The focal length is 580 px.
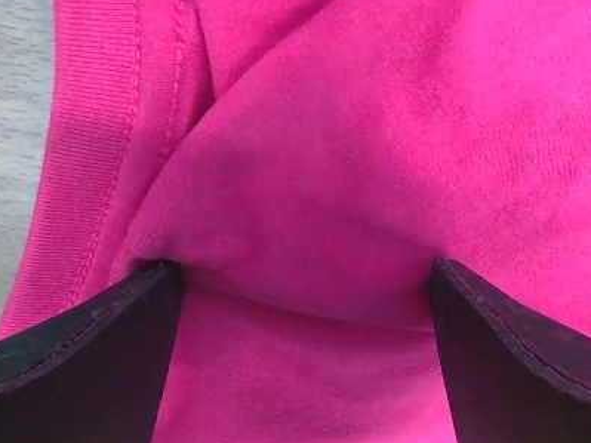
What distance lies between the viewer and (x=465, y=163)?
0.437 ft

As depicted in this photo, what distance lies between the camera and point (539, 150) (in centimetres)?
13.2

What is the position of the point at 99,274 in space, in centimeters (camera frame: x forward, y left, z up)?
(14.6, 4.8, -1.3)

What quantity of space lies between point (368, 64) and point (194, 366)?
0.288 ft

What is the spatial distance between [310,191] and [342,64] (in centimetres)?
3.0

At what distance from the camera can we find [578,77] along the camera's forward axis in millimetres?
127

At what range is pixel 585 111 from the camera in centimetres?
12.9

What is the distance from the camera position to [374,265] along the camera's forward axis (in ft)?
0.47

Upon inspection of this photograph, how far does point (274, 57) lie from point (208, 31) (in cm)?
1.6

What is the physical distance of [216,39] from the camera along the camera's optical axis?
0.13 meters

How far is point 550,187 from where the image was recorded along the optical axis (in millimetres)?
135

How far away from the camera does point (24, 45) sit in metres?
0.13

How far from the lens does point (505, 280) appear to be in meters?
0.15

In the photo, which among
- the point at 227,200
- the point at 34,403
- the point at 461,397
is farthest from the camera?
the point at 227,200

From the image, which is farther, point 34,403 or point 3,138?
point 3,138

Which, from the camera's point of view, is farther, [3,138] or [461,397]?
[3,138]

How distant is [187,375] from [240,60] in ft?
0.27

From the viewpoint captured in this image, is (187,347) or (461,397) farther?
(187,347)

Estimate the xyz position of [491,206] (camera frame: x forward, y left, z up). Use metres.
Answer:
(0.138, -0.047, 0.004)

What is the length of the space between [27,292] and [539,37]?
13.7 centimetres

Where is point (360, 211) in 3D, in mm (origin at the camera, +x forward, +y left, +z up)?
(138, -16, 2)

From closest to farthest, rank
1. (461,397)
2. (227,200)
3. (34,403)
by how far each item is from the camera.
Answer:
(34,403) < (461,397) < (227,200)

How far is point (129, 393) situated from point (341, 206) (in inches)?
2.40
